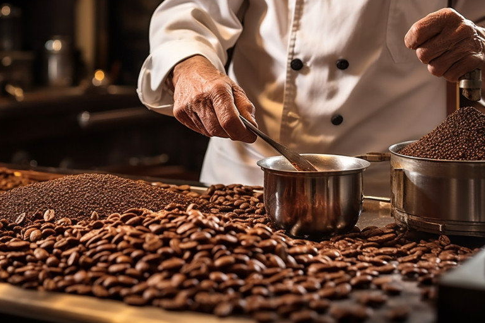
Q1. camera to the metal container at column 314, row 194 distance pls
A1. Approx. 42.4 inches.

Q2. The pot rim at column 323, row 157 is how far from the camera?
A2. Approx. 46.6 inches.

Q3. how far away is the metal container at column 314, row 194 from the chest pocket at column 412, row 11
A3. Approx. 16.1 inches.

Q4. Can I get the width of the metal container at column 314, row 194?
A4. Approx. 4.2 inches.

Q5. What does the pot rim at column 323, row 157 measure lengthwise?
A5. Approx. 5.0 inches.

